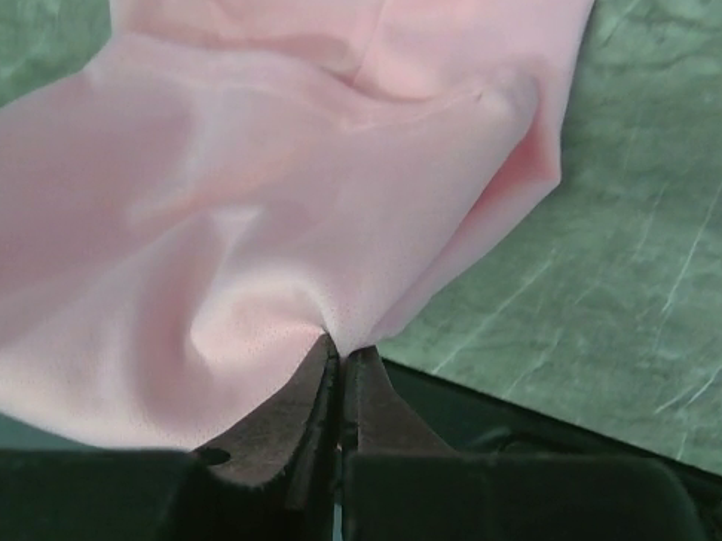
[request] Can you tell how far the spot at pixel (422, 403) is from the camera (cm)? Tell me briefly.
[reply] Approximately 33.8 centimetres.
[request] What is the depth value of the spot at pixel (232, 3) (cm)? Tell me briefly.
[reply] I'd say 26.9 centimetres.
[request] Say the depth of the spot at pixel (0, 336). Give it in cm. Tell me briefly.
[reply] The depth is 16.7 centimetres.
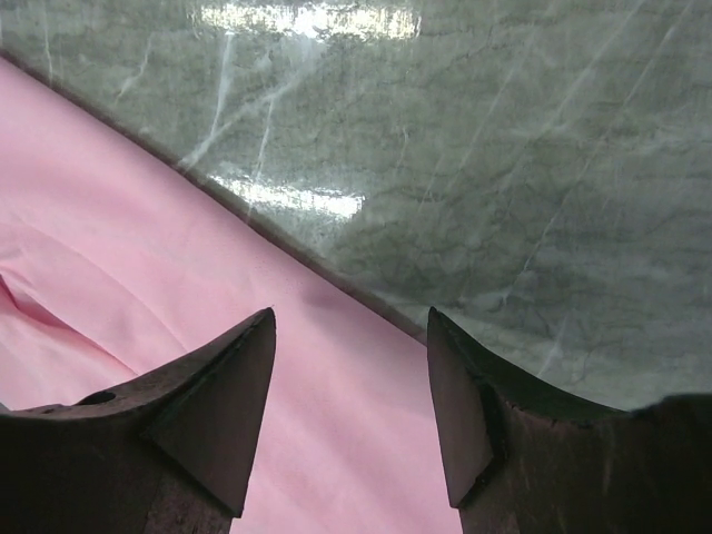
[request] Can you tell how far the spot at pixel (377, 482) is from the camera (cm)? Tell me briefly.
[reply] Approximately 21.2 centimetres.
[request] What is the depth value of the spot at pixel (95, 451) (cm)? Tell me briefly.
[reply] I'd say 5.1 centimetres.
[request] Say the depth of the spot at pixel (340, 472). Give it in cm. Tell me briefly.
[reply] The depth is 21.8 centimetres.
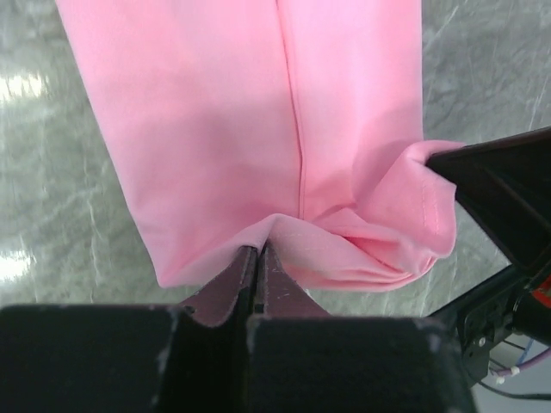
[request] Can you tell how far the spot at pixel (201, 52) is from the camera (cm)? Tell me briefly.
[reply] Approximately 17.6 centimetres.
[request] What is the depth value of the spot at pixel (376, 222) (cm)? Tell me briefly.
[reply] I'd say 20.5 centimetres.
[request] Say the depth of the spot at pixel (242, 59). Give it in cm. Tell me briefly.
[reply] The depth is 18.6 centimetres.
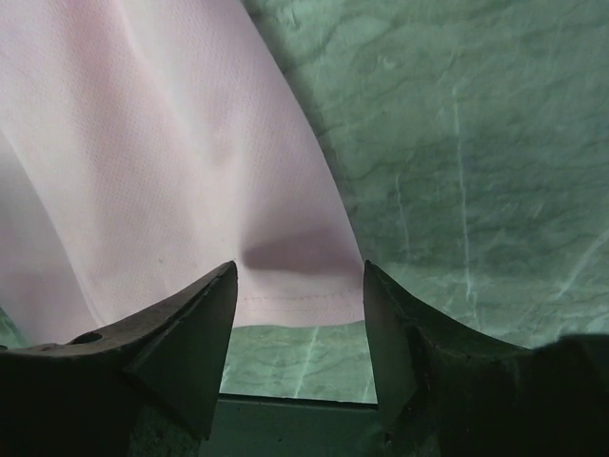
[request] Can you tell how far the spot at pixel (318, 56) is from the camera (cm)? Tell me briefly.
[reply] Approximately 12.3 centimetres.
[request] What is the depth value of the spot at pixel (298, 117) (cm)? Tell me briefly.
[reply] I'd say 12.7 centimetres.
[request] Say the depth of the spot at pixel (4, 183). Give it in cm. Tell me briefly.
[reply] The depth is 18.1 centimetres.
